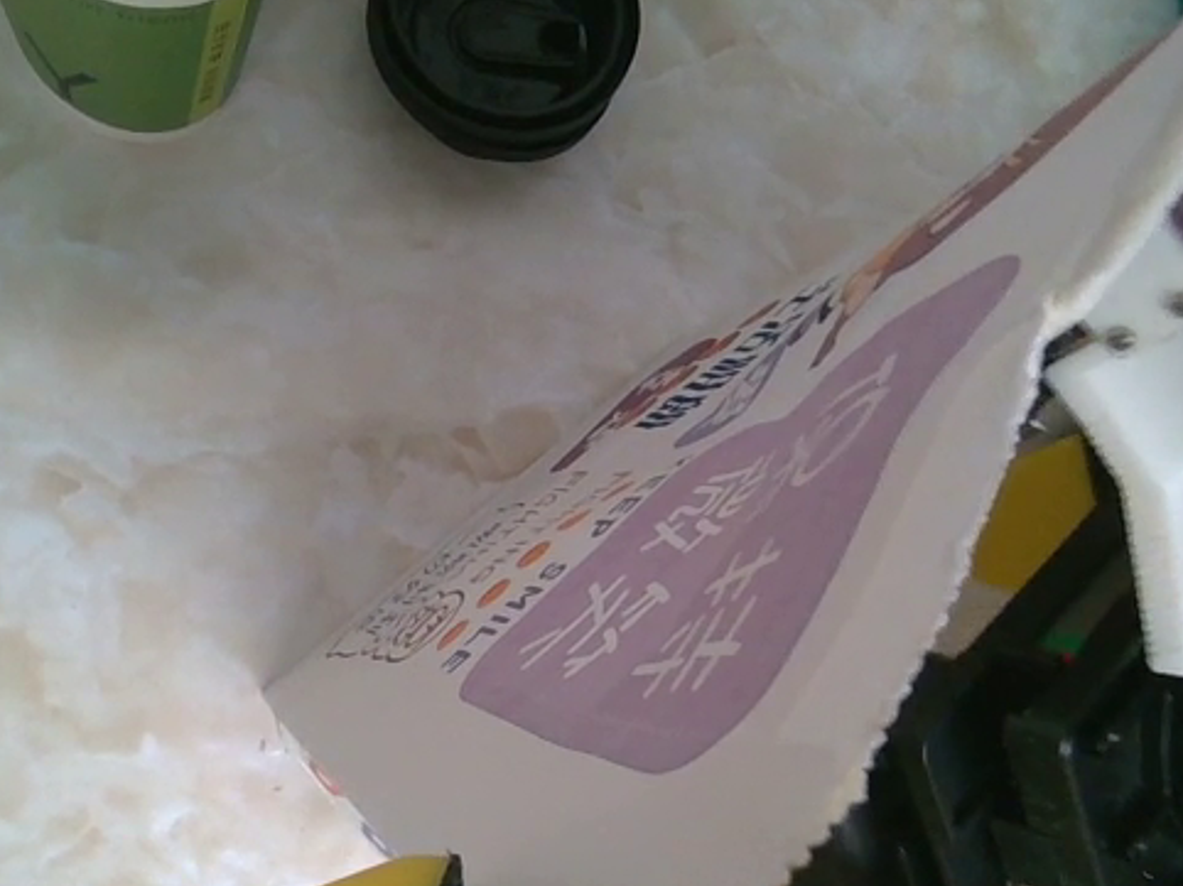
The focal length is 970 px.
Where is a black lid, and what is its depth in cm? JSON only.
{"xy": [501, 52], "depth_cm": 33.2}
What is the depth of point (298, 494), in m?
0.321
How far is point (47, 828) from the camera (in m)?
0.288
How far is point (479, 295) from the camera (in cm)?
34.8
